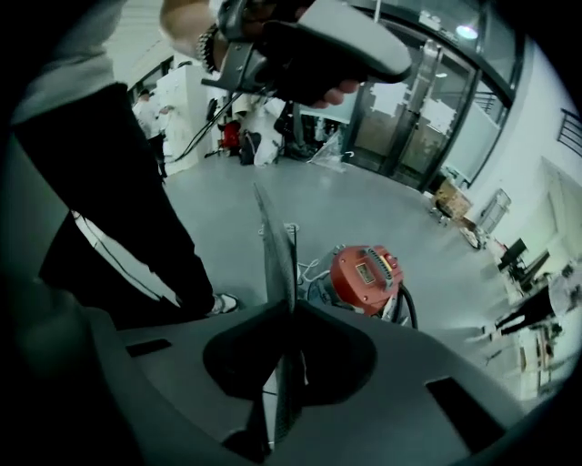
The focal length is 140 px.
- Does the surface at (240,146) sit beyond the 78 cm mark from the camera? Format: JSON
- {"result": true}
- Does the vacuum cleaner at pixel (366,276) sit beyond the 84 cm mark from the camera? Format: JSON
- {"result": false}
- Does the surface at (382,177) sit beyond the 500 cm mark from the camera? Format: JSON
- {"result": false}
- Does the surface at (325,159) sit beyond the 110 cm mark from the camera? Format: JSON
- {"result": true}
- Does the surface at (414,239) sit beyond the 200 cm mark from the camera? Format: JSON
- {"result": false}
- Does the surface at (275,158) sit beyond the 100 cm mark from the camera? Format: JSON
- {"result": true}
